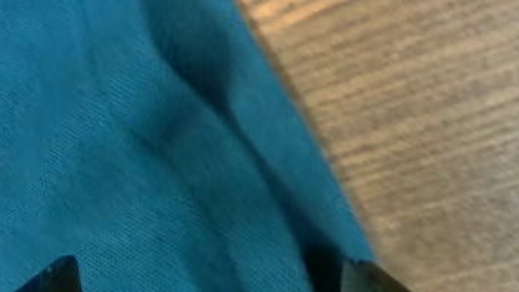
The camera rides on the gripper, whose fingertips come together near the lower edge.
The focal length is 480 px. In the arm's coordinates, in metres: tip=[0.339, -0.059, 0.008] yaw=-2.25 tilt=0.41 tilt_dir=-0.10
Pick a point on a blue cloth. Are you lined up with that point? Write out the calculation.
Blue cloth: at (25, 109)
Going straight down, the gripper lands at: (242, 244)
Offset right in the image ≈ -0.059 m
Offset up in the image ≈ 0.031 m
Image right, in the arm's axes = (cos(yaw), sin(yaw)) = (cos(-2.25), sin(-2.25)) = (-0.628, -0.778)
Image up, in the arm's axes = (-sin(yaw), cos(yaw)) = (0.778, -0.628)
Move = offset right × image right + offset up × image up = -0.059 × (-0.628, -0.778) + 0.031 × (0.778, -0.628) = (0.061, 0.026) m
Target = tip + move = (0.339, -0.059) + (0.061, 0.026) = (0.400, -0.033) m
Distance to move = √(0.061² + 0.026²) = 0.066 m
Lined up (within 0.02 m)? 0.066 ≥ 0.02, so no
